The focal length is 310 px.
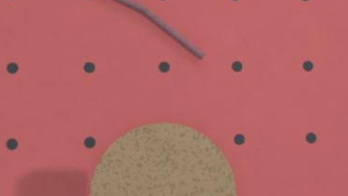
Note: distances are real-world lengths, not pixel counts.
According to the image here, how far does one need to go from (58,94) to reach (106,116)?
0.035 m

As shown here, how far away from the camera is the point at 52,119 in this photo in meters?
0.197

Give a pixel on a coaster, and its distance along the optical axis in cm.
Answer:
(161,189), 19.2 cm

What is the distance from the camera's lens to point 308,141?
206mm

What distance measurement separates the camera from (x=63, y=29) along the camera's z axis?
0.671 feet

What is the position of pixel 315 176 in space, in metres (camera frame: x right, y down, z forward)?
(0.095, 0.053, 0.203)

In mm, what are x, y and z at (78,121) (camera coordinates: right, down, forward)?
(-62, 15, 198)

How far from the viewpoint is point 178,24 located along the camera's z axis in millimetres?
210

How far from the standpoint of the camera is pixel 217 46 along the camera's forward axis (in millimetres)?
210

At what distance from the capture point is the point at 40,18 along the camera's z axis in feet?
0.671

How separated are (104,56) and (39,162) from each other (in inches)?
3.17

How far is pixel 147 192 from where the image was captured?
191mm

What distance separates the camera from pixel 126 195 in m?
0.190
